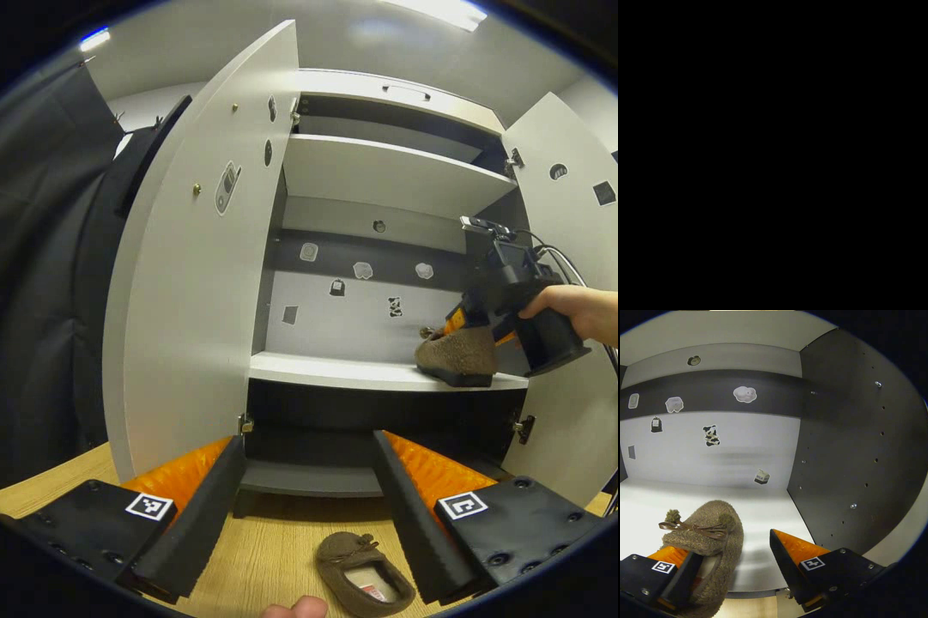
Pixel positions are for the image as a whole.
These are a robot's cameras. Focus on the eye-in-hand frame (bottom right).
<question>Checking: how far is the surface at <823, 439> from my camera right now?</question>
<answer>The camera sees the surface at <823, 439> at a depth of 0.228m.</answer>
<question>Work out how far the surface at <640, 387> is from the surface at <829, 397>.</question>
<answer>The distance separating the surface at <640, 387> and the surface at <829, 397> is roughly 0.430m.</answer>
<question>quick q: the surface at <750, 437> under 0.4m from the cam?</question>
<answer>yes</answer>
